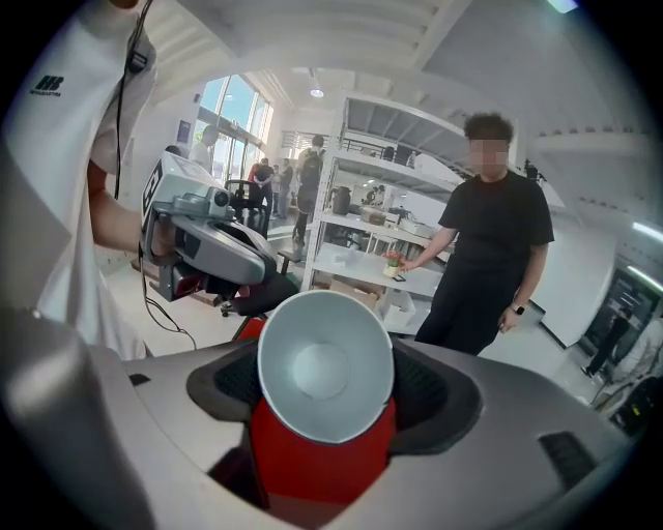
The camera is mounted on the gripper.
The spot at pixel (395, 280) or the spot at pixel (407, 238): which one is nearer the camera?

the spot at pixel (407, 238)

Which is the more faraway one, the spot at pixel (432, 274) or the spot at pixel (333, 281)?

the spot at pixel (432, 274)

Which is nearer to the camera, would you say: the spot at pixel (196, 187) or the spot at pixel (209, 304)?

the spot at pixel (196, 187)

how about the spot at pixel (412, 310), is it farther than 0.67 metres from the camera

yes

How far is the spot at pixel (412, 310) to the spot at pixel (196, 187)?

about 1.55 metres

